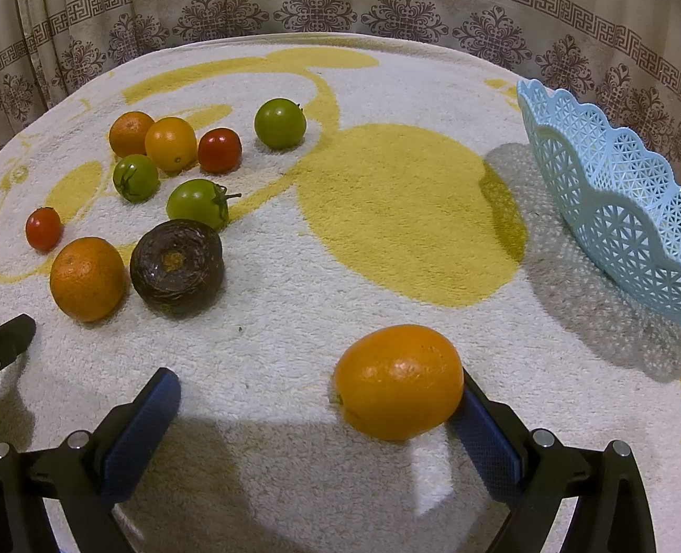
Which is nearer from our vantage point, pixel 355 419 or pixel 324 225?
pixel 355 419

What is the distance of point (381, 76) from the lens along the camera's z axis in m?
0.295

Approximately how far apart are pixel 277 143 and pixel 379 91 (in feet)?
0.470

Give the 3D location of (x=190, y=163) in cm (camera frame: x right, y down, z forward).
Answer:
(-9.6, -7.5, 18.4)

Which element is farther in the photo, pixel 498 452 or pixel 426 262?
pixel 426 262

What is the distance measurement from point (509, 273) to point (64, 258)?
204 mm

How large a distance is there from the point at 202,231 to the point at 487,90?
323 mm

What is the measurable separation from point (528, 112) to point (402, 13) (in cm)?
43.9

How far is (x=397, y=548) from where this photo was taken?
0.243 feet

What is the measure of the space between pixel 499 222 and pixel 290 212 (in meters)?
0.114

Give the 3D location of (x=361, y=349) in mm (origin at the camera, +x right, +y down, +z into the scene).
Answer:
(7, 22, 96)

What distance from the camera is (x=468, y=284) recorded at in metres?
0.137

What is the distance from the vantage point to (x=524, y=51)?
15.58 inches

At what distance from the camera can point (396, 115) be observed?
0.779 ft

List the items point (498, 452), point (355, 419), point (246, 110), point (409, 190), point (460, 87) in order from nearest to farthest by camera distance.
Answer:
point (498, 452) → point (355, 419) → point (409, 190) → point (246, 110) → point (460, 87)

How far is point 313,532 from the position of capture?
77 millimetres

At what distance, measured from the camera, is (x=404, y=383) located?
8.5 centimetres

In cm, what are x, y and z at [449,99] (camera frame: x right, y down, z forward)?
(10.8, -16.8, 26.3)

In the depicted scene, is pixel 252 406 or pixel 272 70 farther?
pixel 272 70

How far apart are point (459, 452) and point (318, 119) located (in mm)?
234

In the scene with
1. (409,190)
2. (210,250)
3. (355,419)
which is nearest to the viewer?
(355,419)

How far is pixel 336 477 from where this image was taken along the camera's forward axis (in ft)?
0.293

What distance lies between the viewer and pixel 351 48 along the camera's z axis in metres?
0.367
